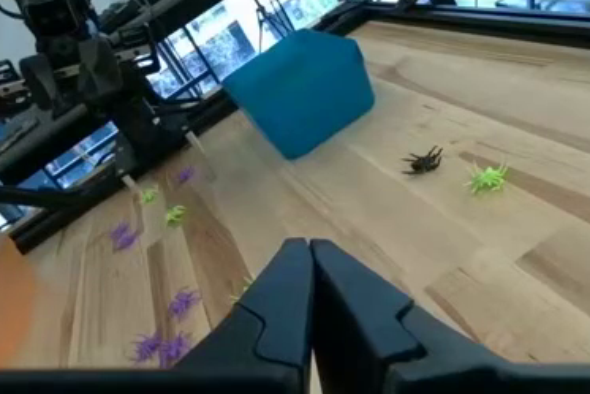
Prompt: Would you say the claw sits to the right of the small black spider located at column 423, row 163?
[A] Yes
[B] No
Response: [B]

Prompt: Which sideways direction is away from the purple spider located at column 187, row 298 for the gripper, left or right?
[A] left
[B] right
Response: [B]

Prompt: Can you tell me whether the tiny yellow-green plastic spider located at column 486, row 179 is within 0.2 metres of the gripper's fingertips in a straight line?
[A] Yes
[B] No
Response: [B]

Prompt: Toward the small black spider located at column 423, row 163 in the image: is the purple spider located at column 187, row 298 moved up or down?
[A] up
[B] down
Response: [A]

